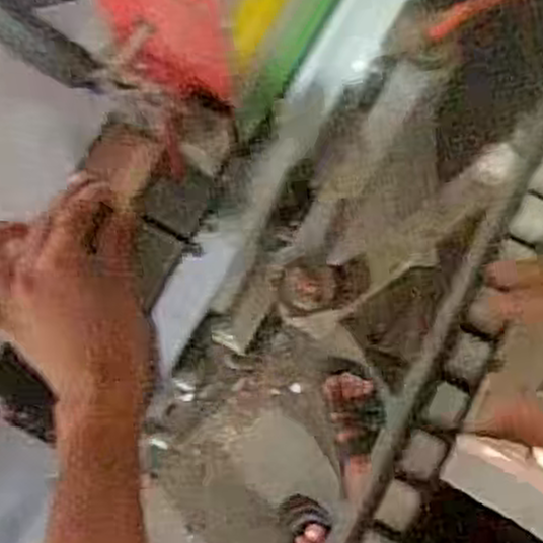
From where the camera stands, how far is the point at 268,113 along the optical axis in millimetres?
611

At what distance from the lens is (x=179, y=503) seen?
143.2 cm

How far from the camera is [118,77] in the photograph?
1.703 feet

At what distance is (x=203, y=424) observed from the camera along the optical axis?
4.781 feet

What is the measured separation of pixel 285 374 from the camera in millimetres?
1505

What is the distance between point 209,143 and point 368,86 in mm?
362

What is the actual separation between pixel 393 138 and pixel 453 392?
324 millimetres

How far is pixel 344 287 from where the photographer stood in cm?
80.1

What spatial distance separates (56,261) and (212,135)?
0.432 feet

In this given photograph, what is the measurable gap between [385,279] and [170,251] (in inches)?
11.89

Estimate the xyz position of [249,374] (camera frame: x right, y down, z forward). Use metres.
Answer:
(-0.040, 0.191, 1.485)

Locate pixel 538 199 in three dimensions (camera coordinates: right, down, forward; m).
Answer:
(0.217, -0.059, 0.648)

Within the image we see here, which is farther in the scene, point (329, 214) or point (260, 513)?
point (260, 513)

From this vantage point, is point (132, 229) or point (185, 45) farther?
point (132, 229)

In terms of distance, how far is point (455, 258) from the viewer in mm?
851

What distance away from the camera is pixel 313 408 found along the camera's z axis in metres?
1.52

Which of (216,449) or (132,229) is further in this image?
(216,449)

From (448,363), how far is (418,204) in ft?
0.91

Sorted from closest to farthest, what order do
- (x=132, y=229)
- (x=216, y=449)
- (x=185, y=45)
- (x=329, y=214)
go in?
(x=185, y=45) → (x=132, y=229) → (x=329, y=214) → (x=216, y=449)

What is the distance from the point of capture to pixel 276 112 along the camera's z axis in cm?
63.4

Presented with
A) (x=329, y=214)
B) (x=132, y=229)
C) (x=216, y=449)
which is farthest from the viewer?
(x=216, y=449)

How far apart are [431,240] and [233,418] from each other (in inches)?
28.70

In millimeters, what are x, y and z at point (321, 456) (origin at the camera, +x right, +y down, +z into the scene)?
(96, 354, 1521)
